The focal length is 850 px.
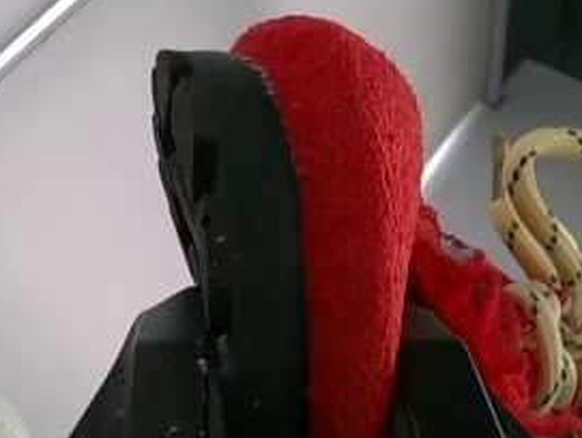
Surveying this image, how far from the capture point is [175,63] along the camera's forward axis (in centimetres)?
9.6

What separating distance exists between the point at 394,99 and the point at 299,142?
0.011 meters

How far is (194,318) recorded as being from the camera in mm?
81

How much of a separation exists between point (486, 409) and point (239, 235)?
0.026 metres

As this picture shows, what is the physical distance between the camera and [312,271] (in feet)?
0.243

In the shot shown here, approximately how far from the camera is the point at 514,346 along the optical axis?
104 mm

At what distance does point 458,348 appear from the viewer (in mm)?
80

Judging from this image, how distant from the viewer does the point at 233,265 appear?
0.074 meters

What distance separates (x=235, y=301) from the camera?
0.241 ft

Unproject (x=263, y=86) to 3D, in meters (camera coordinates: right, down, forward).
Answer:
(-0.003, -0.013, 0.085)

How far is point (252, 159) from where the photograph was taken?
79 mm

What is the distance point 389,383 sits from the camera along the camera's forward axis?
74mm

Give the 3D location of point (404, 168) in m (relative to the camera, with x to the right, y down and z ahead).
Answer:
(0.010, -0.005, 0.080)

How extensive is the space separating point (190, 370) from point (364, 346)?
1.5cm

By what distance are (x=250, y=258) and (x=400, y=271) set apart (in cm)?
1.3

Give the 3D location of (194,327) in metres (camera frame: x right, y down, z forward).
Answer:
(-0.009, 0.010, 0.080)
